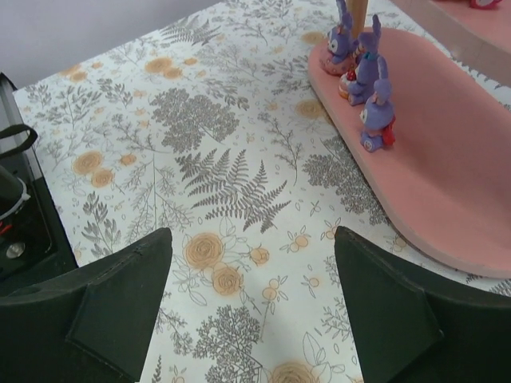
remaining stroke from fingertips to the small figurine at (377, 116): 16.8 cm.
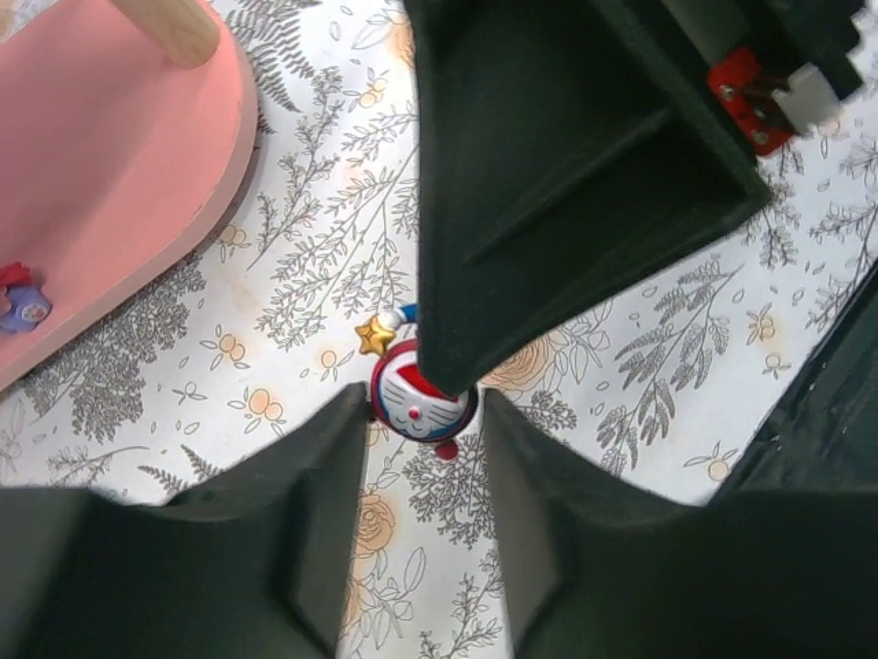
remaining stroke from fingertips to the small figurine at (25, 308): 9.6 cm.
